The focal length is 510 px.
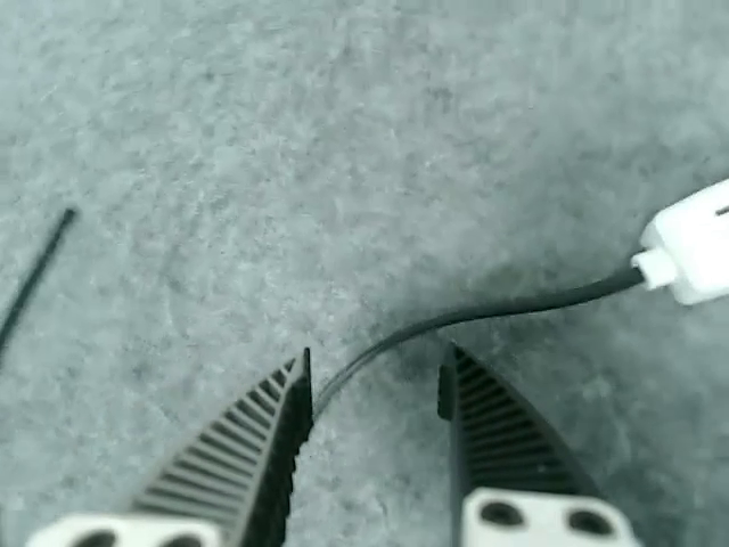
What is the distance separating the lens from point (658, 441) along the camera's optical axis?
5.98 inches

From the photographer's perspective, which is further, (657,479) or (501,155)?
(501,155)

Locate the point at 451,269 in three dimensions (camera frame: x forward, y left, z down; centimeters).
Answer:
(18.2, -3.2, -0.2)

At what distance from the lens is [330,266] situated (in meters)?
0.193

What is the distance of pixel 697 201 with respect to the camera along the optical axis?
15.0 cm

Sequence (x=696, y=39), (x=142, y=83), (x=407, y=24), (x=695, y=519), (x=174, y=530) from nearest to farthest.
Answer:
(x=174, y=530), (x=695, y=519), (x=696, y=39), (x=407, y=24), (x=142, y=83)

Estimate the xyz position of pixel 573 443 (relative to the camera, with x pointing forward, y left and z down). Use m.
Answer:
(0.157, -0.065, 0.051)

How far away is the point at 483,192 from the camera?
188 millimetres

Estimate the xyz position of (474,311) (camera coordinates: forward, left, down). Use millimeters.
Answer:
(175, -39, 12)

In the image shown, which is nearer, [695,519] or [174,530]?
[174,530]

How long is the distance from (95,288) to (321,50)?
0.141 m

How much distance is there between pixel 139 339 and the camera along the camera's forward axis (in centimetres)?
20.3

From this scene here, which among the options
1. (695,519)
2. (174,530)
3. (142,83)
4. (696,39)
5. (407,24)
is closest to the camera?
(174,530)

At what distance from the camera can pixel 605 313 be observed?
166 mm

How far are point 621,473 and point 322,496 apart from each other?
92 mm

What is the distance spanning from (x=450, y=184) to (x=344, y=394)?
8.6 centimetres

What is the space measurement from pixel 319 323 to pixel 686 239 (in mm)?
119

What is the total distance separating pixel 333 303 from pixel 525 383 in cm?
7.2

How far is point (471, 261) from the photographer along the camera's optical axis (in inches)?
7.13

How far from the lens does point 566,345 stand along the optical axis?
0.542 feet

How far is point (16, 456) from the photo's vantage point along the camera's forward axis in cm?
20.1

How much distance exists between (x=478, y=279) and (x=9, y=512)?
0.197 meters

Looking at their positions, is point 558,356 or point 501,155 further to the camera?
point 501,155
